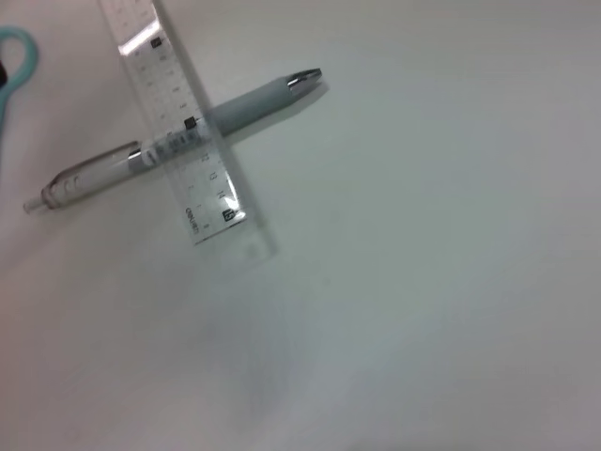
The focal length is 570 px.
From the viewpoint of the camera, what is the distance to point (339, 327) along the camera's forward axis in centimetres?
23.5

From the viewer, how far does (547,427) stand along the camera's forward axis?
213 mm

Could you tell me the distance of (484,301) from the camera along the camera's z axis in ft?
0.745

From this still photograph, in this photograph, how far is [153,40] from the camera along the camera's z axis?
0.278 metres

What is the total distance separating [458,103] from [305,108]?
6.7 centimetres

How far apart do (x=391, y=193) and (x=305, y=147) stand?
0.044m

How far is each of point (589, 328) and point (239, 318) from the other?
13.7cm

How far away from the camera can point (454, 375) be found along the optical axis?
22.3 cm

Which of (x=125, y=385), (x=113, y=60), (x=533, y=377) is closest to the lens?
(x=533, y=377)

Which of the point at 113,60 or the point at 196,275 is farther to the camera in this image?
the point at 113,60

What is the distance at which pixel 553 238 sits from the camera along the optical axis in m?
0.228

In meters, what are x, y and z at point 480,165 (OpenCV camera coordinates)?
(0.078, -0.026, 0.240)

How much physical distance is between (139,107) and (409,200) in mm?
136

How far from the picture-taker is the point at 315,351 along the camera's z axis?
0.234 m

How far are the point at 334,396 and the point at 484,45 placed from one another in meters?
0.163

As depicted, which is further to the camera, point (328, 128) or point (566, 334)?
point (328, 128)

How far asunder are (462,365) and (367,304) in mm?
43

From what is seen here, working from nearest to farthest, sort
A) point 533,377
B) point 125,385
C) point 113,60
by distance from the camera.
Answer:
point 533,377, point 125,385, point 113,60

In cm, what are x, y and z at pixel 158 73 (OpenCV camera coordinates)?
(-6.4, -7.3, 27.1)

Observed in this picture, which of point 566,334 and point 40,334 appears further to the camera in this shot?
point 40,334

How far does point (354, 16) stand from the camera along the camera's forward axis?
0.879ft

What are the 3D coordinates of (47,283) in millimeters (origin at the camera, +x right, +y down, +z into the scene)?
(-113, 25, 264)

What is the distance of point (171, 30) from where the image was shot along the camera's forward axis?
0.929ft
